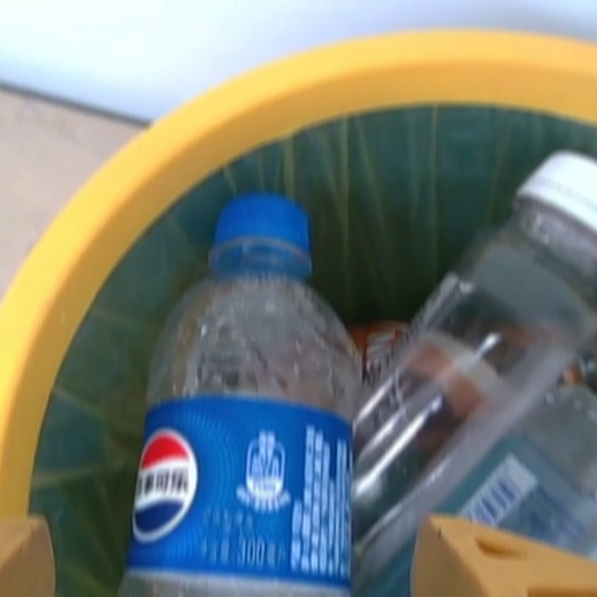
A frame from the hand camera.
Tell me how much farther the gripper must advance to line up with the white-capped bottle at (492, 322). around 0.098 meters
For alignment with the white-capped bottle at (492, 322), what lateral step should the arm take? right by 0.075 meters
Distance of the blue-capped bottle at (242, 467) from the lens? around 0.148 meters
